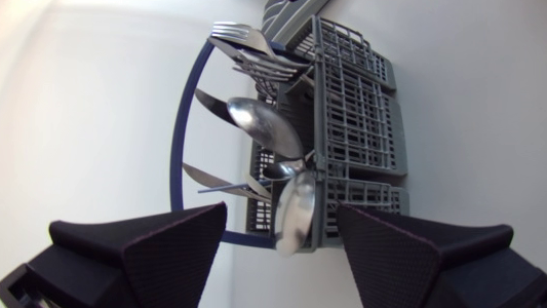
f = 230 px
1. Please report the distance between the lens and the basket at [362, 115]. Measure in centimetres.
approx. 18.2 centimetres
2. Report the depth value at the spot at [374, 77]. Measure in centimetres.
approx. 20.9 centimetres
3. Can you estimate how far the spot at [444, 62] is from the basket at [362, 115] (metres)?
approx. 0.115 metres
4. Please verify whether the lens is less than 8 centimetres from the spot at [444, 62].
no
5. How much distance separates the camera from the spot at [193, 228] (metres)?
approx. 0.073 metres
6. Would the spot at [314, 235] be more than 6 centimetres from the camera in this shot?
yes
